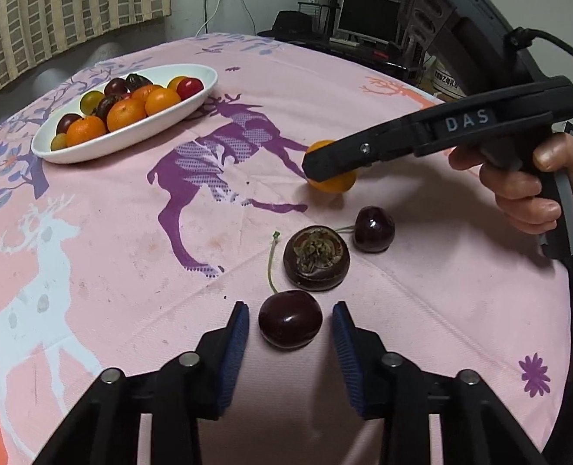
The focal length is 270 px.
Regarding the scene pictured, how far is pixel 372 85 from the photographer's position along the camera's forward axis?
0.368m

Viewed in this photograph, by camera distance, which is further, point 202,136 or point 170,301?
point 202,136

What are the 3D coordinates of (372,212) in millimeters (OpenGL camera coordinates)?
(52, 12, -156)

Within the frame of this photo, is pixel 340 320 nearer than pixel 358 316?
Yes

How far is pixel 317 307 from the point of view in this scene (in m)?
0.119

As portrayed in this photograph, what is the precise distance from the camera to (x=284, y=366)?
11.7 centimetres

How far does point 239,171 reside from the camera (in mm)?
211

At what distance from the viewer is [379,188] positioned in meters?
0.205

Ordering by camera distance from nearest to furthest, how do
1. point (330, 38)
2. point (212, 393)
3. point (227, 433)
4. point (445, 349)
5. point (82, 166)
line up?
point (212, 393) < point (227, 433) < point (445, 349) < point (82, 166) < point (330, 38)

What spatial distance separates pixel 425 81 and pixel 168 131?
1.420 meters

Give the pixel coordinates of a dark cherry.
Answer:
(290,319)

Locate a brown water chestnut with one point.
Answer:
(316,258)

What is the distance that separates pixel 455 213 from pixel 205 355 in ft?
0.696

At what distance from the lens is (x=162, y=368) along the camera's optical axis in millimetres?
68

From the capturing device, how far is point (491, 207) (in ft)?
0.664

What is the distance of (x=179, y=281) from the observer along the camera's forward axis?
0.144m

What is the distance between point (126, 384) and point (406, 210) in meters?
0.201

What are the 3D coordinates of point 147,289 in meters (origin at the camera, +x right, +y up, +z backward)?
(-0.081, -0.032, -0.139)

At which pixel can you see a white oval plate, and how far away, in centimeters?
(76, 152), 17.9 centimeters

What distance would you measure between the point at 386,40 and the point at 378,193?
1.436 m
